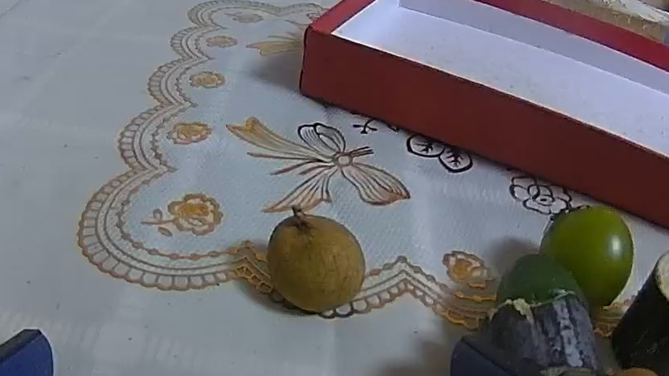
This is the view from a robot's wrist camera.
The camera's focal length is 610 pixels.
Q: Which word wrongly describes where the brown round fruit at pixel (317, 260) is relative to the green tomato at pixel (591, 241), left or right?
A: right
Q: If the brown round fruit at pixel (317, 260) is struck on the side facing toward the green tomato at pixel (591, 241), which way does it get knocked from the camera's view, left or right?
A: left
